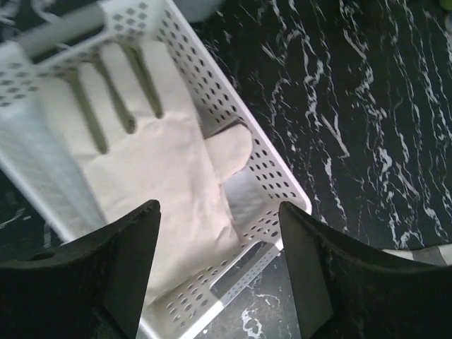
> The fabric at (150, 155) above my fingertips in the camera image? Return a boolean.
true
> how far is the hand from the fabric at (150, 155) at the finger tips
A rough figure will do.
0.16 m
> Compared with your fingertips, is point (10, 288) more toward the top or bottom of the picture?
bottom
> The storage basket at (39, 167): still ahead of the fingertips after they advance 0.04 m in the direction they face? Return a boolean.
true
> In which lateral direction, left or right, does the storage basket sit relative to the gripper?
left
